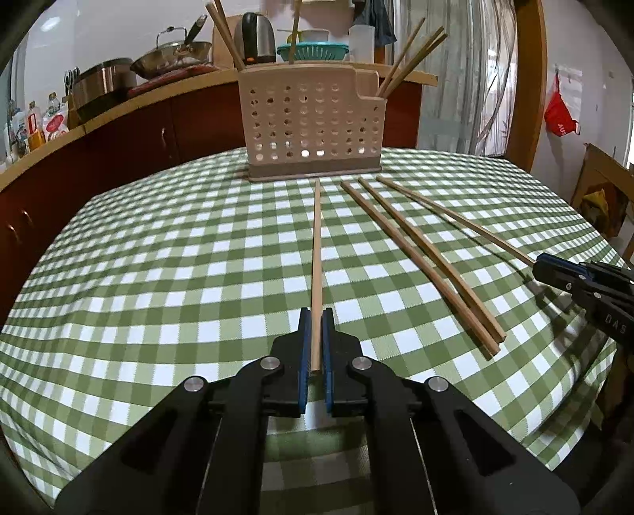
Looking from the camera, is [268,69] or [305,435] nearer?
[305,435]

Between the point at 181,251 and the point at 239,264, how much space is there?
64 mm

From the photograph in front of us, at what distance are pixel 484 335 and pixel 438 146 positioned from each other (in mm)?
1773

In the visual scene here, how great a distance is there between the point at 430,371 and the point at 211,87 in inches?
28.61

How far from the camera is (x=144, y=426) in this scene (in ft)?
0.131

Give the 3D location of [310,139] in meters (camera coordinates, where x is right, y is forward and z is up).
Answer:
(-0.007, 0.275, 0.142)

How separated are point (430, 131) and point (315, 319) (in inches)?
69.37

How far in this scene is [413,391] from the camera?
0.066m

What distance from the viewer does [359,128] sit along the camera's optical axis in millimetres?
277

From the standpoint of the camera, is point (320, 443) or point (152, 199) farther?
point (152, 199)

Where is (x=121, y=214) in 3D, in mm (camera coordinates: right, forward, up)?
(-279, 265, 59)

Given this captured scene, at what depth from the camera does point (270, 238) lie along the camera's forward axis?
0.677ft

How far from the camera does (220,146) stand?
61.5cm

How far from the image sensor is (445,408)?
51mm

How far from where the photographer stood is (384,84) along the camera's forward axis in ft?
0.795

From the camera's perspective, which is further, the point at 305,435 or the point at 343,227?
the point at 343,227

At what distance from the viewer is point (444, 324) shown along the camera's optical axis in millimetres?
135

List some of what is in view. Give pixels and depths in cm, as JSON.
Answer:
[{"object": "holder", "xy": [313, 127], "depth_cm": 26.5}]
